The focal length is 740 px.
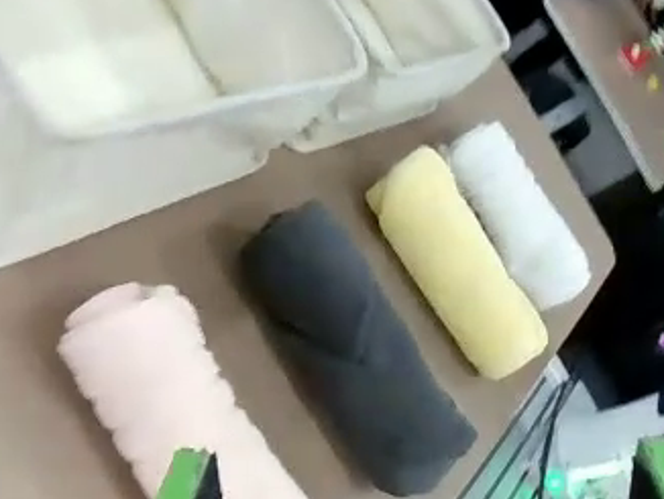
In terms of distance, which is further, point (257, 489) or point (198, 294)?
point (198, 294)

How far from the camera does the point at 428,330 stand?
24.87 inches

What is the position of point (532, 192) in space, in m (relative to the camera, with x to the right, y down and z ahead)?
(0.205, -0.059, 0.737)

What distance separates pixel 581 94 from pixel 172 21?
1.57 m

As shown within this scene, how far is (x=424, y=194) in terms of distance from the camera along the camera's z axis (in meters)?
0.62

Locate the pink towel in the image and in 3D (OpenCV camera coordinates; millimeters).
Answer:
(223,420), at (-59, 90, 383)

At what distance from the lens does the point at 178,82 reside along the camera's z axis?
0.55 m

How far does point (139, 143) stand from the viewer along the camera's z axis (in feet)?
1.18

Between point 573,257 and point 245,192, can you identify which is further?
point 573,257

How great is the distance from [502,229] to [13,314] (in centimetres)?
49.0

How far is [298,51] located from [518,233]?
1.033ft

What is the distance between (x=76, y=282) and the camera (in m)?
0.43

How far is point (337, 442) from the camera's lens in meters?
0.51

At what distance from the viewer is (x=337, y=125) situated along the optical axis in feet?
2.09

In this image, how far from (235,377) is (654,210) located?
1850mm

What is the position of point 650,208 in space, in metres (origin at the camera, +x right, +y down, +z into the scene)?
(0.934, -0.123, 2.031)

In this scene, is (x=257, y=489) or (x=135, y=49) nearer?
(x=257, y=489)

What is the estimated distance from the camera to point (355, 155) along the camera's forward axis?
674 mm
